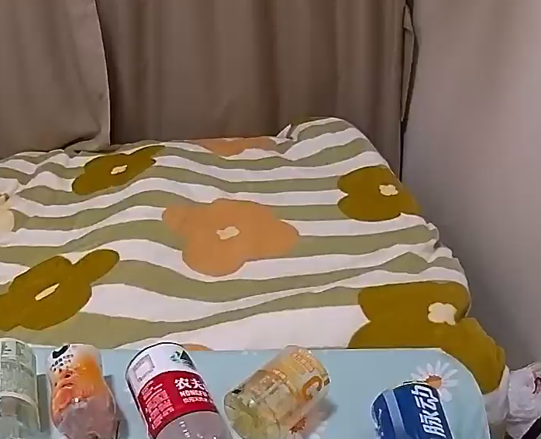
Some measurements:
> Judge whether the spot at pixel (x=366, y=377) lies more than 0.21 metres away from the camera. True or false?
True
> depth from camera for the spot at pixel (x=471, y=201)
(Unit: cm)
Around 114.3 centimetres
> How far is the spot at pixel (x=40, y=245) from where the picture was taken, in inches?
Around 40.7 inches
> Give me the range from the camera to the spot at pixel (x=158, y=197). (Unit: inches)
Around 43.6 inches
